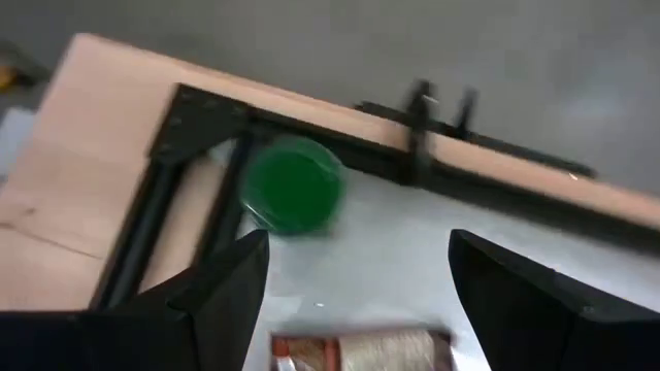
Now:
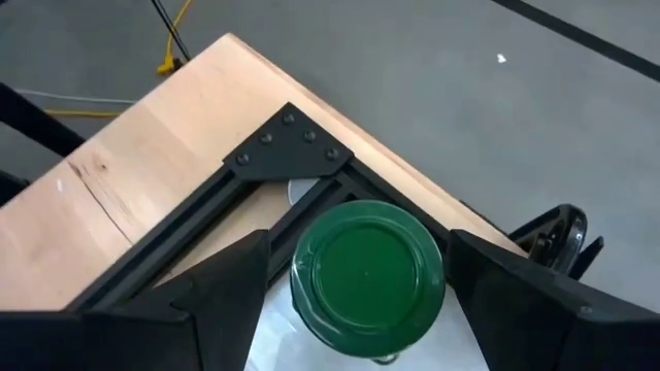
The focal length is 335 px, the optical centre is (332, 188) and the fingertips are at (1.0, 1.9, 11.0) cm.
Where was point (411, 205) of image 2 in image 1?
[316, 127]
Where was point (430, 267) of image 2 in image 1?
[333, 170]
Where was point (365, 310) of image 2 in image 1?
[305, 206]
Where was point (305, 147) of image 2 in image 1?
[210, 116]
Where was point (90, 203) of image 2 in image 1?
[40, 246]
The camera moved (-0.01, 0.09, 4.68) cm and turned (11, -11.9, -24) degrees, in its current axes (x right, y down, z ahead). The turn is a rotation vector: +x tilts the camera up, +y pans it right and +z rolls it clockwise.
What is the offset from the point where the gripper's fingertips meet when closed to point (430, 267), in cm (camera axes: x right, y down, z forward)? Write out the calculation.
In image 1: (333, 170)
Lens distortion: small
With the camera's turn undone = (333, 170) rotated by (-11, 11.9, 24) degrees = (396, 250)
Parallax in x = 396 - 430 = -34 px
Pixels from centre = 396 - 332 = 64 px
Depth = (focal length × move right - pixels from centre × move ahead) / parallax = (335 × (-0.01) - 64 × 4.68) / (-34) = (-3.35 - 299.52) / (-34) = -302.87 / (-34) = 8.9 cm
Right of the camera = (x - centre x) × depth / focal length = (430 - 332) × 8.9 / 335 = 2.6 cm
Down from the camera = (y - centre y) × depth / focal length = (267 - 188) × 8.9 / 335 = 2.1 cm
From the fingertips = (right, down, depth) - fingertips = (2.6, 2.1, 8.9) - (1.0, 1.9, 11.0) = (1.6, 0.2, -2.1) cm
Between the fingers? yes
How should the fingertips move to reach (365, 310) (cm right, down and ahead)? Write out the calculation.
In image 1: (305, 206)
Lens distortion: small
With the camera's turn undone = (305, 206) rotated by (-11, 11.9, 24) degrees = (354, 272)
Parallax in y = 272 - 310 = -38 px
Pixels from centre = 272 - 188 = 84 px
Depth = (focal length × move down - pixels from centre × move ahead) / parallax = (335 × 0.09 - 84 × 4.68) / (-38) = (30.15 - 393.12) / (-38) = -362.97 / (-38) = 9.6 cm
Right of the camera = (x - centre x) × depth / focal length = (365 - 332) × 9.6 / 335 = 0.9 cm
Down from the camera = (y - centre y) × depth / focal length = (310 - 188) × 9.6 / 335 = 3.5 cm
From the fingertips = (right, down, depth) - fingertips = (0.9, 3.5, 9.6) - (1.0, 1.9, 11.0) = (-0.1, 1.6, -1.4) cm
Between the fingers? maybe
